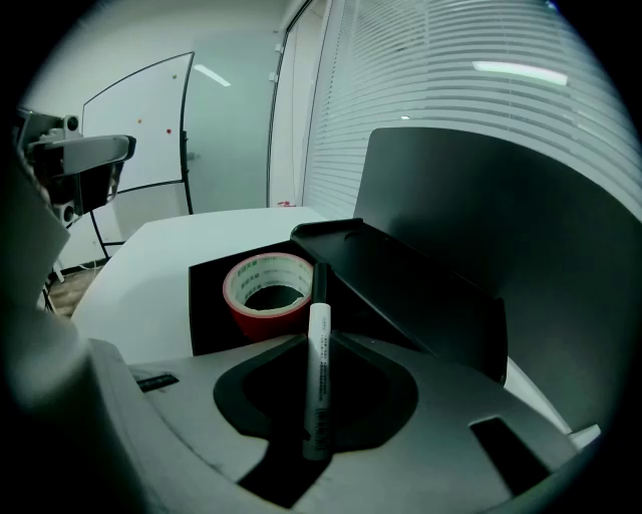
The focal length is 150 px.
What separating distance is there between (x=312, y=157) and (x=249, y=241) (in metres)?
0.443

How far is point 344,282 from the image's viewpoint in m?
0.130

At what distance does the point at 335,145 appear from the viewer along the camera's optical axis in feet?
1.351

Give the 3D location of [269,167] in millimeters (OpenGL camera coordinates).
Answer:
(-475, 823, -1261)

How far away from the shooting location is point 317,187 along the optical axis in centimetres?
54.2

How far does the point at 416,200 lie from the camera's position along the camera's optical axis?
0.685ft

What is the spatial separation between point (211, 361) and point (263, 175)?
5.128 feet

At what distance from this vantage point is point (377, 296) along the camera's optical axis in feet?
0.383

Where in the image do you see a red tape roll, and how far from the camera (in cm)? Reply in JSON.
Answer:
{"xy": [266, 290], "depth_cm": 18.2}

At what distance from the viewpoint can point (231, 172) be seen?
3.845ft

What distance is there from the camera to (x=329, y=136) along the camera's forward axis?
0.428 meters

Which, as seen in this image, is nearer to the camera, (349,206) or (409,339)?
(409,339)

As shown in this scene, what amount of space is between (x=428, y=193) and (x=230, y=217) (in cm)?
49.8

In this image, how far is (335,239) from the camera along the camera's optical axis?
19.7cm

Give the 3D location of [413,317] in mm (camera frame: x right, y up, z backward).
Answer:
(71, -47, -99)

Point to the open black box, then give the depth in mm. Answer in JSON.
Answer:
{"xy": [401, 285], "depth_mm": 130}

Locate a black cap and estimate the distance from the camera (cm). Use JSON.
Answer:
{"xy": [320, 284], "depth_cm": 12.5}

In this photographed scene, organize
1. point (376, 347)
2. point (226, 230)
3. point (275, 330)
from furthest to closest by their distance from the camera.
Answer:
point (226, 230) > point (275, 330) > point (376, 347)

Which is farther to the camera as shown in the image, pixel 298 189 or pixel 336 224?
pixel 298 189

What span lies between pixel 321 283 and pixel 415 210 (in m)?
0.200
